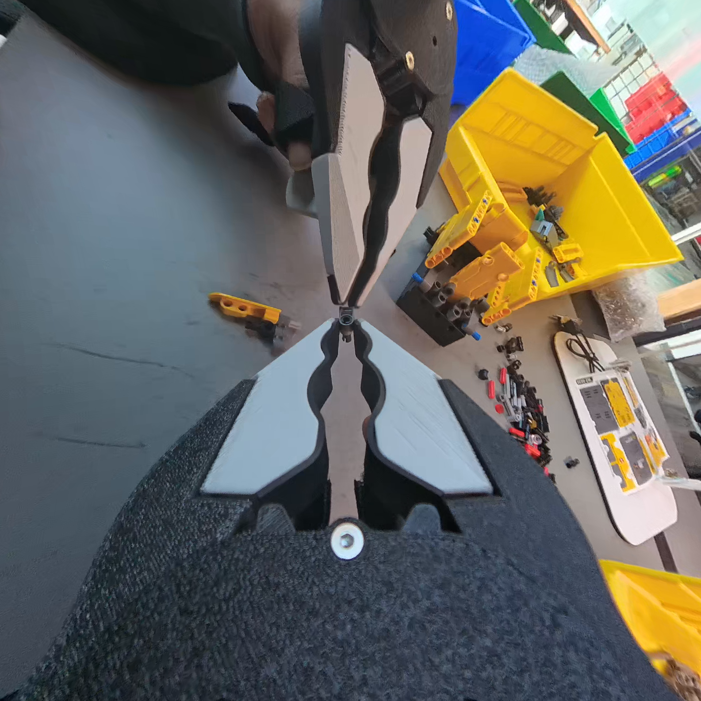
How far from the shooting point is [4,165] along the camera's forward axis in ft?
0.457

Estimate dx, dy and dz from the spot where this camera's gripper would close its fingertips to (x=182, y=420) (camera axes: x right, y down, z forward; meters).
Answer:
(-0.080, 0.048, -0.013)

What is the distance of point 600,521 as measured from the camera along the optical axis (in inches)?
10.93

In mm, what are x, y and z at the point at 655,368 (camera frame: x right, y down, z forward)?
(2707, 160, 2610)

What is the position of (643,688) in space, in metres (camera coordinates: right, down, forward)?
(0.040, 0.046, 0.040)

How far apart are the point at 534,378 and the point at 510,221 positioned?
0.528 feet

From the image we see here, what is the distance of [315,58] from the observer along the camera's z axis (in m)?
0.110

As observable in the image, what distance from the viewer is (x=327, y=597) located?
1.77 inches

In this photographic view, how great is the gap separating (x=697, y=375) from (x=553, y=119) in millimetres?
4310

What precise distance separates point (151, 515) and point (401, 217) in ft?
0.511

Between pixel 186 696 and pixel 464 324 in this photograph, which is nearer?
pixel 186 696

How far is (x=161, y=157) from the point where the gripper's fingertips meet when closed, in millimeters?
159

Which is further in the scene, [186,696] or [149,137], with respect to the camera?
[149,137]

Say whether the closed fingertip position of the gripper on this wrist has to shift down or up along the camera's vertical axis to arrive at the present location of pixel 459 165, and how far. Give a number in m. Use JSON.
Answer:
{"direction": "up", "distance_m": 0.182}

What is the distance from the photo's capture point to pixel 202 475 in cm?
6.6

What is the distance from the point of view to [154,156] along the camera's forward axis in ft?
0.588

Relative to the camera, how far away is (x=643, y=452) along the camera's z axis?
34.0cm

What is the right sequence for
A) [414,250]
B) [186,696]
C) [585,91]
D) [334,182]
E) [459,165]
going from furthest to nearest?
1. [585,91]
2. [459,165]
3. [414,250]
4. [334,182]
5. [186,696]

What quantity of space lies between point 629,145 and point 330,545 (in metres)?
0.829

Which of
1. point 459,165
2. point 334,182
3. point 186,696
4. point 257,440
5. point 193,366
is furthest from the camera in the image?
point 459,165

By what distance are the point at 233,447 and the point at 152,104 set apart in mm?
240

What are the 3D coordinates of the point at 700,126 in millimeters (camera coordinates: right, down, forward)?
(3670, -2355, 3087)

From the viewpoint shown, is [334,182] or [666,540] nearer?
[334,182]

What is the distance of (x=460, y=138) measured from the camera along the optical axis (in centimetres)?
30.5

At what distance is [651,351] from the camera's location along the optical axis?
269.3 centimetres

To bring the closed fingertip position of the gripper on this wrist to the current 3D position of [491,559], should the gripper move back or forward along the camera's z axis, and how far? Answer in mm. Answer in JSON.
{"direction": "back", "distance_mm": 103}

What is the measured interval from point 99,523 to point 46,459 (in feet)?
0.106
